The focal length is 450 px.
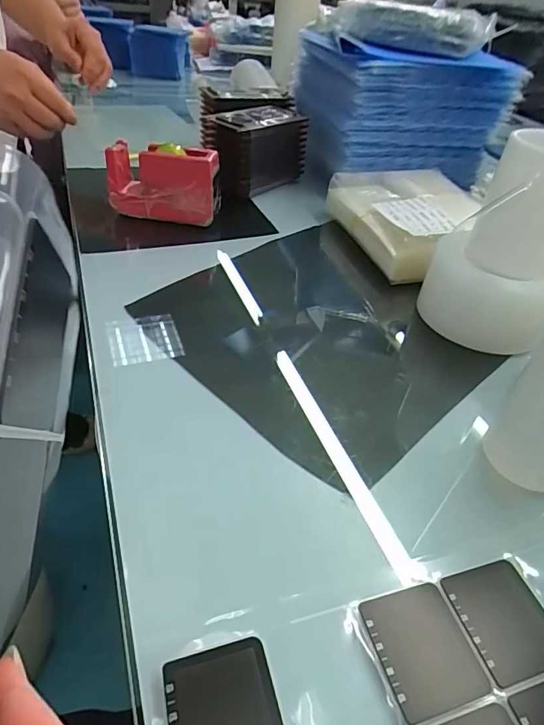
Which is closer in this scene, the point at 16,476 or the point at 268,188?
the point at 16,476

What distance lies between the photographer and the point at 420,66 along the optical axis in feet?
1.90

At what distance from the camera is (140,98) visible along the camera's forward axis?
1058mm

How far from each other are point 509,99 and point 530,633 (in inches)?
26.29

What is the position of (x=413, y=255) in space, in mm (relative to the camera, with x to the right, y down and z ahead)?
(154, -117, 495)

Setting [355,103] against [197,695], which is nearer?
[197,695]

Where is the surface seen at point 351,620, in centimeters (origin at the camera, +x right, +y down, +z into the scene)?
(4.3, 13.8, 24.2)

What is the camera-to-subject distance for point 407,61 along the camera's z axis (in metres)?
0.58

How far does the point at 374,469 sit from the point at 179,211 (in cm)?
41.2

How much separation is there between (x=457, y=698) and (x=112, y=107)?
49.66 inches

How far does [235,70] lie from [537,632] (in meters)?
1.25

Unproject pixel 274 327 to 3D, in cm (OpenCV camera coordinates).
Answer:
(1.1, -14.5, 189.9)

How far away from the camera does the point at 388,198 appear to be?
0.58 metres

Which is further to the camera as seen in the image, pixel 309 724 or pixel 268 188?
pixel 268 188

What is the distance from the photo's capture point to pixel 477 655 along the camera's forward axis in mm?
235

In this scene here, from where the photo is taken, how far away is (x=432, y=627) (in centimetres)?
24.4

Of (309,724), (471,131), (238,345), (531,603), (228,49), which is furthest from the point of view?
(238,345)

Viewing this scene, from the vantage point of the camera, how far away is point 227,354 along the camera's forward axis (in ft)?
5.85

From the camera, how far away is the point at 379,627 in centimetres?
24.1

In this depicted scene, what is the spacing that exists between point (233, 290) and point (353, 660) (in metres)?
1.46

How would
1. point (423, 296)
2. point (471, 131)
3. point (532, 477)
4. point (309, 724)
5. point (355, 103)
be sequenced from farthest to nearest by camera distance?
point (471, 131) > point (355, 103) > point (423, 296) > point (532, 477) > point (309, 724)

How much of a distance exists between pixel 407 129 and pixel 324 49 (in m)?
0.19

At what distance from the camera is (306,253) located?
0.89 m
